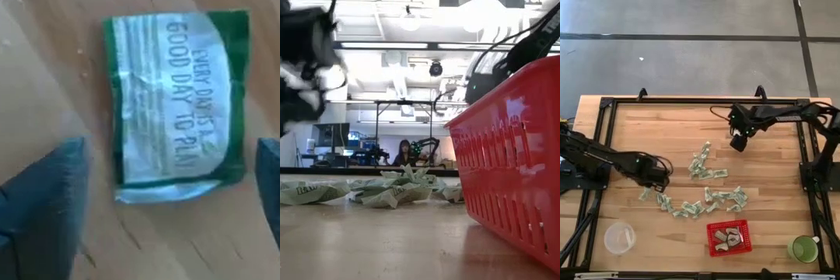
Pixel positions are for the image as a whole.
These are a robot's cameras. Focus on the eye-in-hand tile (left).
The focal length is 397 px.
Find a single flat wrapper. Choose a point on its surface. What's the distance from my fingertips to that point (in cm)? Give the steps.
Where the fingertips would meet: at (178, 152), depth ≈ 10.9 cm
Single flat wrapper: at (178, 104), depth ≈ 10.9 cm
Ahead = object depth - fingertip depth = 10.9 - 10.9 = 0.0 cm
Right of the fingertips ≈ 0.0 cm
Down from the fingertips ≈ -1.3 cm
Straight-line distance = √(ahead² + right² + down²) = √(0.0² + 0.0² + (-1.3)²) = 1.3 cm
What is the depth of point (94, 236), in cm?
11.1
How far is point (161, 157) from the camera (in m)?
0.110
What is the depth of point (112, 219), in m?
0.111
